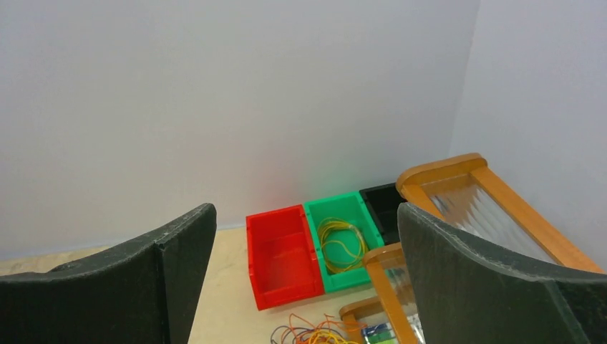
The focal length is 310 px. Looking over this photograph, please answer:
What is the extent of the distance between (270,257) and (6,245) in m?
0.622

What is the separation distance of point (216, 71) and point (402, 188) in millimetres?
356

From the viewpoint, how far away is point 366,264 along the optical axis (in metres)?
0.431

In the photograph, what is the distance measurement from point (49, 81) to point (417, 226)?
62.0cm

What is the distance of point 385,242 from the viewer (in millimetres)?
560

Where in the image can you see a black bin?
[379, 204]

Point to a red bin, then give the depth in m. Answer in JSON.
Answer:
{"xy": [283, 265], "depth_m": 0.632}

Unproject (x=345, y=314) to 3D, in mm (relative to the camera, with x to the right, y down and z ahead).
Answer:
(60, 229, 515)

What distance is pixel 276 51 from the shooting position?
0.498 metres

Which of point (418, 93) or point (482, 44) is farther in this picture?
point (418, 93)

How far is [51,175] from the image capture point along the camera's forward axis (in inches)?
23.91

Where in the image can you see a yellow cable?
[340, 244]

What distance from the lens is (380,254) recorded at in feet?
1.399

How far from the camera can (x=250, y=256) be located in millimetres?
563

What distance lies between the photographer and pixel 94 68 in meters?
0.490

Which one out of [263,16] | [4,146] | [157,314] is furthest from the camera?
[4,146]

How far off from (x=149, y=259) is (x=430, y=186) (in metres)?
0.325

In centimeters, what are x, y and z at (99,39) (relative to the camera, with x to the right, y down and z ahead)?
(-31.7, -20.8, 46.4)

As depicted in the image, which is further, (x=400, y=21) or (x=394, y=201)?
(x=394, y=201)

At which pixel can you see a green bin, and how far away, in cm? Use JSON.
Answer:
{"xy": [335, 201], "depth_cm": 65.8}

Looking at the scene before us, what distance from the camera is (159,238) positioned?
0.318 ft
